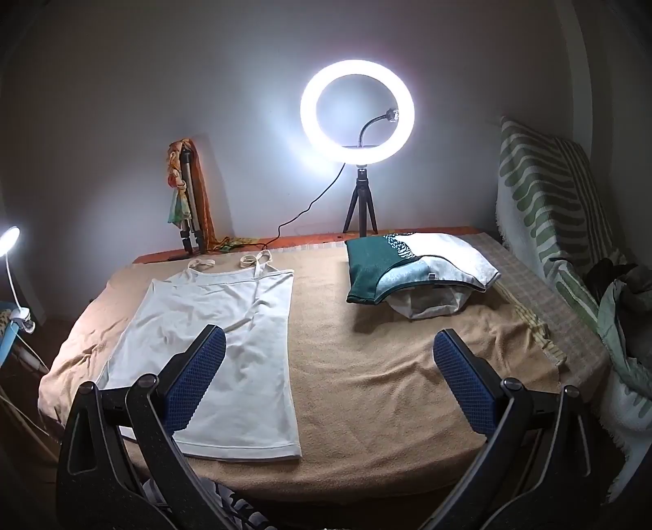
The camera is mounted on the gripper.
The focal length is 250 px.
**How far off is the spot at pixel (x=527, y=269) from whoever took this picture? (in centimetres) Round it. Say it as you would aloud.**
Fifty-nine centimetres

**Quick one: depth of the spot at pixel (x=229, y=123)? (in centimetres) Round it. Say it as you would aloud.**
Sixty centimetres

**Estimate how far from the lens the spot at pixel (x=286, y=211) is. (in centimetres) Round it. Say it as you would aloud.**
Seventy-seven centimetres

**Tell me how far into the scene the spot at pixel (x=267, y=393) sits, measured from the camera. (in centimetres) Round it. Say it as you would aloud.**
Thirty-two centimetres

